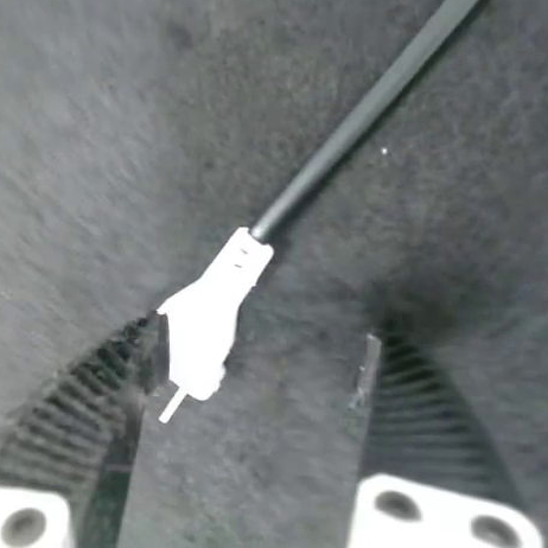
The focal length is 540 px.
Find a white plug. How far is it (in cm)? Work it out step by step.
Pixel: (203, 311)
Opposite edges: (160, 307), (234, 336)
Apparent size = √((234 − 160)² + (336 − 307)²) = 79 px
Actual size ≈ 2.0 cm
Depth = focal length × actual size / apparent size = 540 × 2.0 / 79 = 13.7 cm
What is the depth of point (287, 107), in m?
0.11
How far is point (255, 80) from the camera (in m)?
0.11
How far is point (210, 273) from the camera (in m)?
0.13
